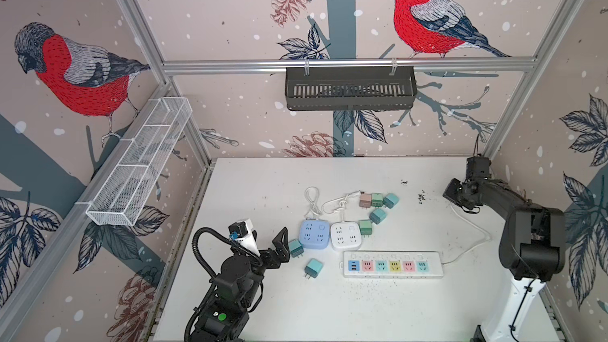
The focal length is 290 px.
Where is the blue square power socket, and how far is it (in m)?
(314, 234), 0.970 m
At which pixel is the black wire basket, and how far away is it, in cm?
(306, 89), 95.4 cm
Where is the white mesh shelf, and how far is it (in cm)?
(140, 160), 80.4 cm
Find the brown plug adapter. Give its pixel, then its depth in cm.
(365, 199), 107.3 cm
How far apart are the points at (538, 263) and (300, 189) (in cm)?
78.5
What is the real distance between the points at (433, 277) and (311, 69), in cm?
75.2
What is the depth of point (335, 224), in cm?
100.0
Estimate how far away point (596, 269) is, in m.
0.744
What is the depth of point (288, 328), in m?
0.833
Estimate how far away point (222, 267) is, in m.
0.584
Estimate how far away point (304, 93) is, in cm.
95.1
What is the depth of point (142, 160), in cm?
80.5
